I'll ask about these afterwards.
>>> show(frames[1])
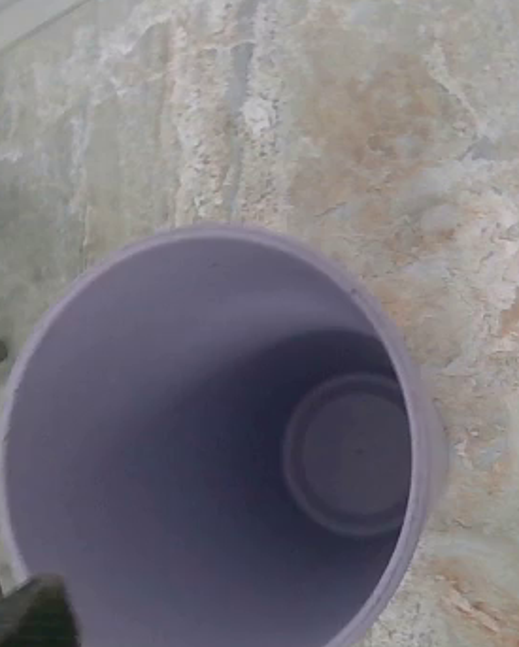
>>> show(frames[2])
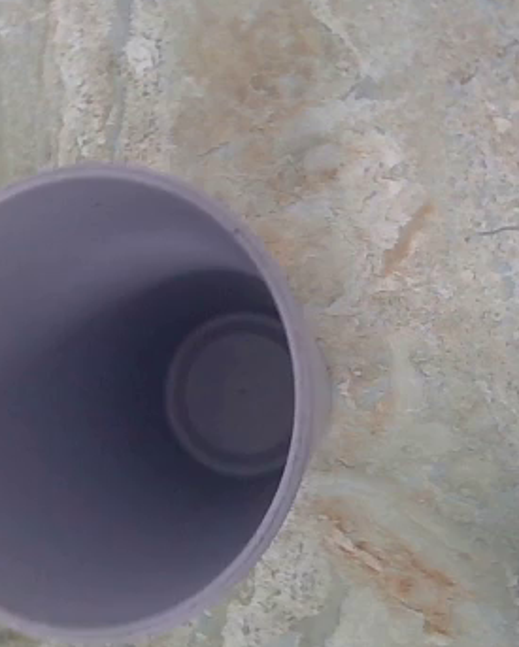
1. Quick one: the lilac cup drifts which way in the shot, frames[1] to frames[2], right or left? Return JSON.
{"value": "left"}
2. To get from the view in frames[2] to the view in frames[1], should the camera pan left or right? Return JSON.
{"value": "left"}
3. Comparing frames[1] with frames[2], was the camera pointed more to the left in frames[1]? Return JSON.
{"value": "yes"}
